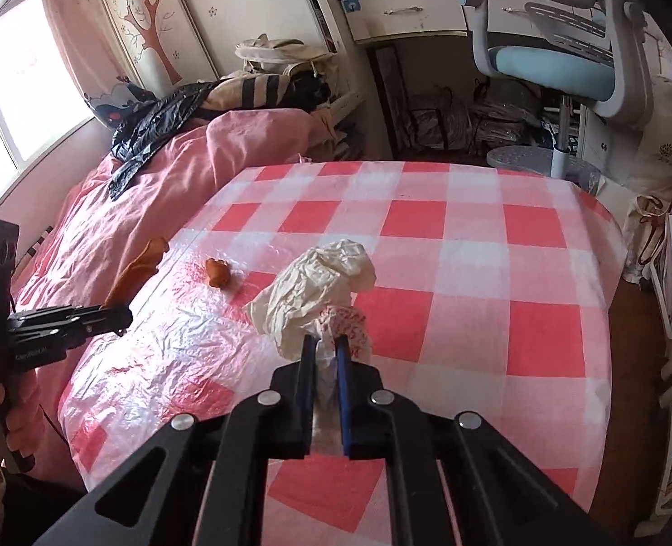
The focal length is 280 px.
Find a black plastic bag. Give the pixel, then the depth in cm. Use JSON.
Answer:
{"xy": [153, 126], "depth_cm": 61.5}

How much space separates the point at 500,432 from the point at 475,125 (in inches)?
49.64

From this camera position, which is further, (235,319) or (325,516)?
(235,319)

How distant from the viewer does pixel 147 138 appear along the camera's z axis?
0.64m

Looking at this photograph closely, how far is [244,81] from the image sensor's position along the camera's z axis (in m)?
0.56

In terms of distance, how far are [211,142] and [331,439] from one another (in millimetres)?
563

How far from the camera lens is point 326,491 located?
4.64 inches

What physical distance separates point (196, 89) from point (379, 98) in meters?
0.72

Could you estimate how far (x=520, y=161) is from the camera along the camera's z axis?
0.67m

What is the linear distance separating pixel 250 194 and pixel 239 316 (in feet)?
0.70

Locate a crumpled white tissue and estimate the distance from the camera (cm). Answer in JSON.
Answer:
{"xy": [312, 284], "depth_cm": 13.2}

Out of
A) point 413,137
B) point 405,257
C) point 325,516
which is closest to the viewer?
point 325,516

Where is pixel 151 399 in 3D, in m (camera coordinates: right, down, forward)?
(-0.159, 0.110, 0.185)

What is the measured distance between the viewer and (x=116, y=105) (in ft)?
2.80

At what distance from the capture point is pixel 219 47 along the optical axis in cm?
86.1

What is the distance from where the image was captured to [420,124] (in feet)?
3.56

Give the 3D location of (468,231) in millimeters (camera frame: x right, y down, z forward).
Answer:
(112, -35, 217)

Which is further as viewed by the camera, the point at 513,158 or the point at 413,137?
the point at 413,137

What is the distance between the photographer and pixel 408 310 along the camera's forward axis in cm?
18.7
